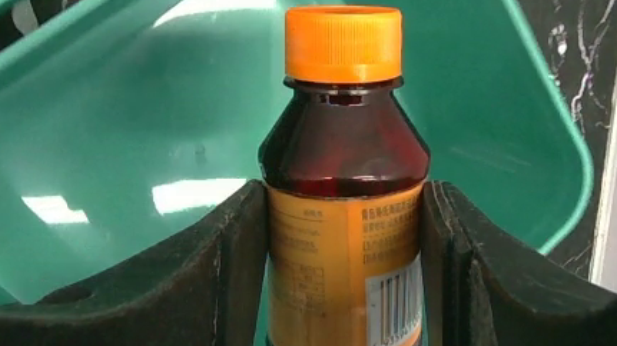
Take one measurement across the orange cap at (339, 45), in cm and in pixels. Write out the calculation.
True size ≈ 2.6 cm
Edge pixels: (285, 45), (401, 45)
Size in the image = 401 - 285 = 116 px
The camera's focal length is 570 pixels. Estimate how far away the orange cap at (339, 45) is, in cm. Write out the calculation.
Distance from the camera = focal length · true size / size in the image = 570 · 2.6 / 116 = 12.8 cm
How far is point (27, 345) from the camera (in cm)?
4.5
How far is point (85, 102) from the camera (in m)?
0.244
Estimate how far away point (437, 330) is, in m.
0.121
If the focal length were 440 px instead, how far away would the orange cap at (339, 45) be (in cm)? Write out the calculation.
Distance from the camera = focal length · true size / size in the image = 440 · 2.6 / 116 = 9.9 cm
